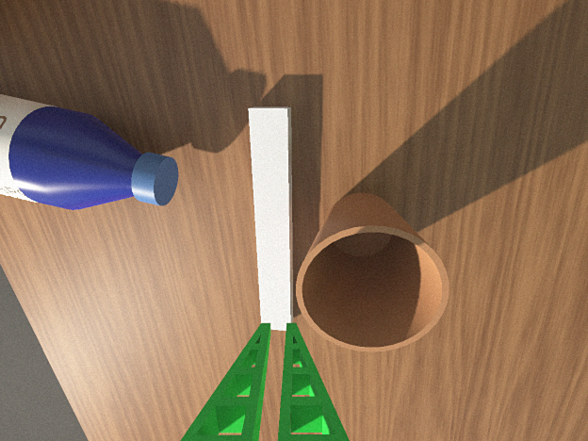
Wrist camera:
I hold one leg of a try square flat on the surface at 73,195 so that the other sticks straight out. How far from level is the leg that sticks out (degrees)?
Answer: 52 degrees
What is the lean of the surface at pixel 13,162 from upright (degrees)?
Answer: 83 degrees
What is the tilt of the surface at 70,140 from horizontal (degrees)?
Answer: 50 degrees
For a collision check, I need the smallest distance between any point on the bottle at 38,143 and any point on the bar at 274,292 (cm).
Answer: 5 centimeters
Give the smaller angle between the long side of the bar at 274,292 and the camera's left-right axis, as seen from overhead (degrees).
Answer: 90 degrees
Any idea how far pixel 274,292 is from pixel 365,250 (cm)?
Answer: 7 centimeters
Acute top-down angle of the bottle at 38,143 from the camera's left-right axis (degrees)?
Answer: 10 degrees
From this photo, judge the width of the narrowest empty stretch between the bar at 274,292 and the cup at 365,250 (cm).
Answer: 2 centimeters
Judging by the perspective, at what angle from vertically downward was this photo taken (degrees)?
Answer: 24 degrees
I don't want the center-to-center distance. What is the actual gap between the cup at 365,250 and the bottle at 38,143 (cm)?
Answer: 9 centimeters
